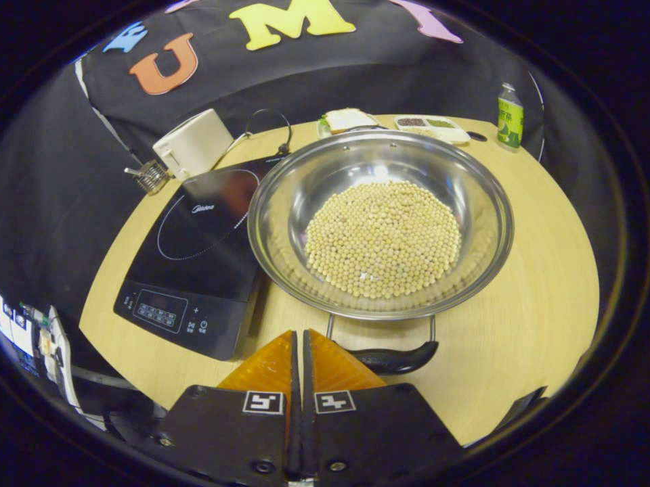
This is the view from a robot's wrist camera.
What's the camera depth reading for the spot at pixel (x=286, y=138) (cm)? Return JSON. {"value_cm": 50.7}
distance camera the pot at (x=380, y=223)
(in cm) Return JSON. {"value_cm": 25.0}
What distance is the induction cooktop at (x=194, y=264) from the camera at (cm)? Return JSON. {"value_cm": 23.2}
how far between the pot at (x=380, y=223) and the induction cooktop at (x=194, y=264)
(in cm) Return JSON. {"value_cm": 23.2}
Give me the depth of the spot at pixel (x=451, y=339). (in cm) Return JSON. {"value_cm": 17.1}
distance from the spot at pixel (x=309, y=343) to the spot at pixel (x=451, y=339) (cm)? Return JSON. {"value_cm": 15.2}
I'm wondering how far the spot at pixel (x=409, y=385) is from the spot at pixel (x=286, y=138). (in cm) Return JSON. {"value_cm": 59.7}
